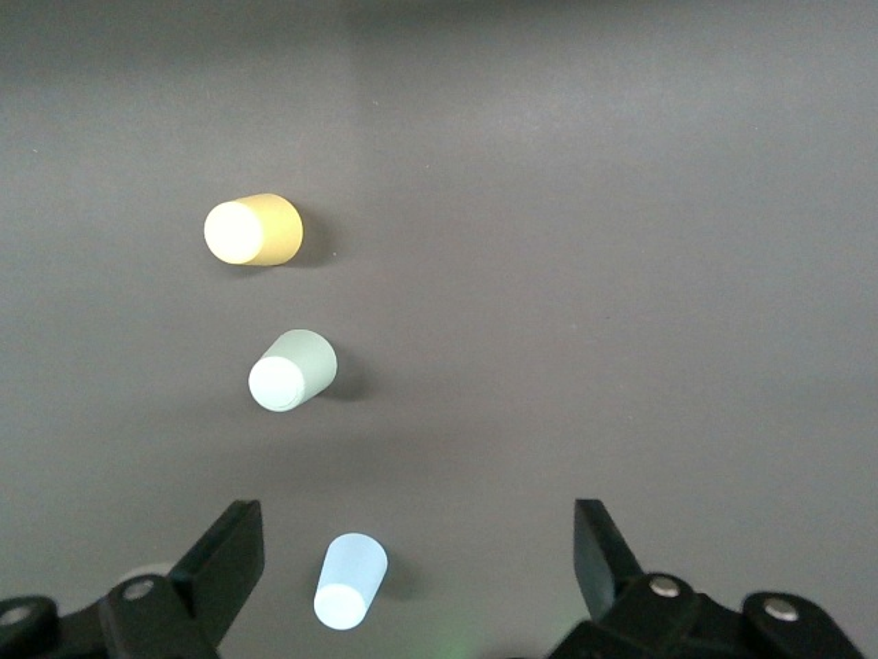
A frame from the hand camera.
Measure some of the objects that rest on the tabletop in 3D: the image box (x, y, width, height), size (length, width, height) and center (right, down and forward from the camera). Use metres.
- yellow cylinder: [204, 194, 99, 72]; [0.067, 0.067, 0.084]; [-0.177, -0.101, 0.526] m
- pale green cylinder: [248, 330, 89, 82]; [0.064, 0.063, 0.091]; [-0.148, 0.037, 0.552] m
- light blue cylinder: [314, 533, 74, 97]; [0.065, 0.059, 0.091]; [-0.098, 0.279, 0.603] m

